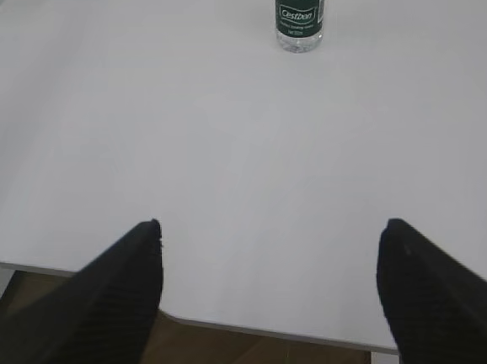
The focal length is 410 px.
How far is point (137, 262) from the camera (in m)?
0.097
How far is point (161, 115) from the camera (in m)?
0.455
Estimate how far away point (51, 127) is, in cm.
44.6
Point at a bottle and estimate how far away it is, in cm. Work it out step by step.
Location: (298, 6)
Edge pixels: (275, 6), (323, 6)
Apparent size = 323 - 275 = 48 px
Real size ≈ 5.6 cm
Distance from the camera = focal length · real size / apparent size = 410 · 5.6 / 48 = 47.8 cm
